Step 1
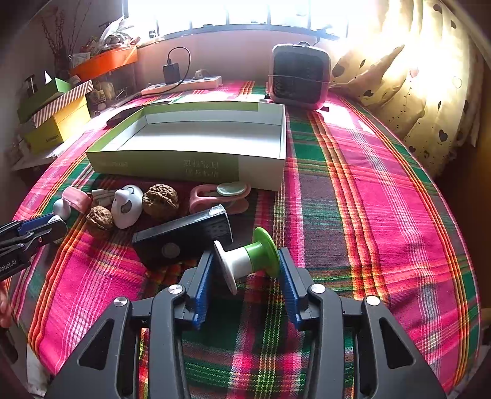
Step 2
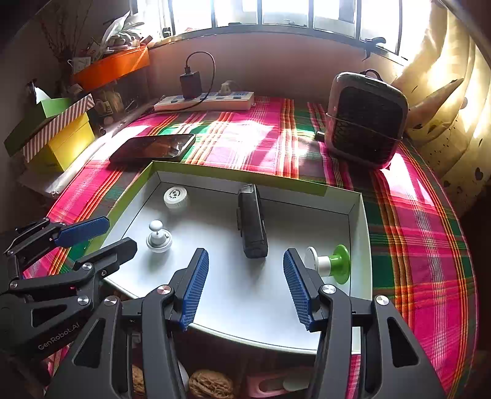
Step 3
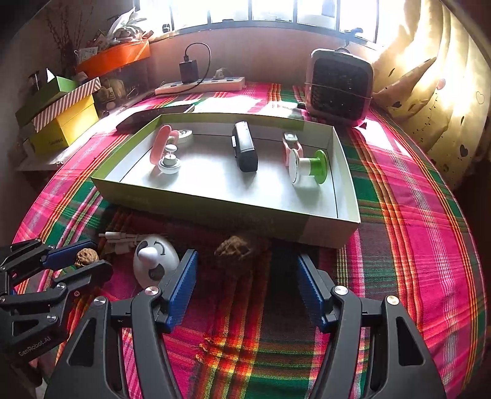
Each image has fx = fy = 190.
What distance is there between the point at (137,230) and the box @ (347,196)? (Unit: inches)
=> Approx. 7.2 inches.
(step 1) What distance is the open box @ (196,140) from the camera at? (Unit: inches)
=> Approx. 9.3 inches.
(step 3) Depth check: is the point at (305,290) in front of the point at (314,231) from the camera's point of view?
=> Yes.
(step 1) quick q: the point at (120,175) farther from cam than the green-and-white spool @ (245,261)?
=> Yes.
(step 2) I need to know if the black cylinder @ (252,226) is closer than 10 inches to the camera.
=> Yes.
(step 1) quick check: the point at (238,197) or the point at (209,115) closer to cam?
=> The point at (238,197).
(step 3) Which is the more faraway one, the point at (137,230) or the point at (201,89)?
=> The point at (201,89).
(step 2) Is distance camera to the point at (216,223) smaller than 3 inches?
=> No.
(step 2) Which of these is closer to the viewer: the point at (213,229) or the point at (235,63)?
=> The point at (213,229).
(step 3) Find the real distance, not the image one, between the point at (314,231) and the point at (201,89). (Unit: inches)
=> Approx. 18.7 inches.
